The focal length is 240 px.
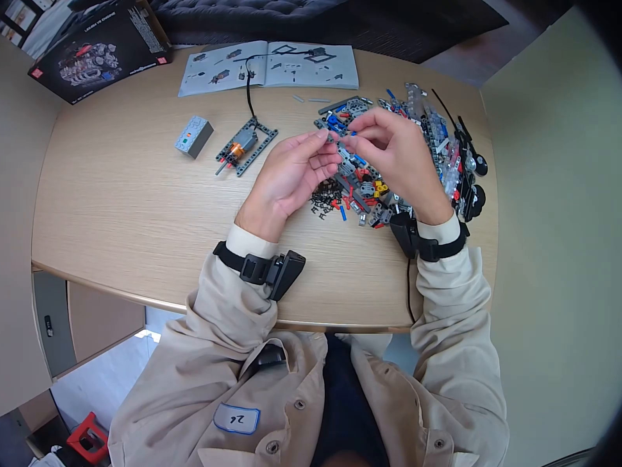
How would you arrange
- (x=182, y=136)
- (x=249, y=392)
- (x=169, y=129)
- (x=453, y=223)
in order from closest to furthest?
(x=249, y=392) < (x=453, y=223) < (x=182, y=136) < (x=169, y=129)

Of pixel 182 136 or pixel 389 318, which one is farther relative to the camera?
pixel 389 318

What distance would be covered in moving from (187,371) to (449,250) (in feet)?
1.084

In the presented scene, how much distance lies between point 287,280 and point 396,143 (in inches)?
8.57

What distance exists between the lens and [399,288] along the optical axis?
0.381 metres

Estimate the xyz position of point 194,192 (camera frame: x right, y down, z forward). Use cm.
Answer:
(-19.3, -7.0, 36.3)

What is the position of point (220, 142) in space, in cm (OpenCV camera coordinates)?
(-15.2, -15.7, 37.1)

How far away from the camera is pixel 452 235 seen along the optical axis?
25.8 cm

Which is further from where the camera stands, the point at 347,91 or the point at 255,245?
the point at 347,91

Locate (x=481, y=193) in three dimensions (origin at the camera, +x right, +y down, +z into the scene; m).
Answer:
(0.357, -0.083, 0.402)

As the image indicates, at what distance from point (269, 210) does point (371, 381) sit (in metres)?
0.252

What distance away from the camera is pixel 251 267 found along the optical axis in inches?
11.13

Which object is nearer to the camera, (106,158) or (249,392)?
(249,392)

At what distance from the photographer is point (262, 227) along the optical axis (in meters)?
0.283

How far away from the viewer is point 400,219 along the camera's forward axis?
321 mm

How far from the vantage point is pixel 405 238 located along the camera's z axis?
0.323 meters

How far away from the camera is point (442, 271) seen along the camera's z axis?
0.913ft

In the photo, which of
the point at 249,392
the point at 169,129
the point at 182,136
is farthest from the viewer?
the point at 169,129

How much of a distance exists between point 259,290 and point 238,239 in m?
0.072

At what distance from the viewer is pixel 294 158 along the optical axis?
268 millimetres

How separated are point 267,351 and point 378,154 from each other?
0.300 metres

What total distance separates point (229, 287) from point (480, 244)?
470 millimetres

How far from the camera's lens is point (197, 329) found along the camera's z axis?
10.32 inches
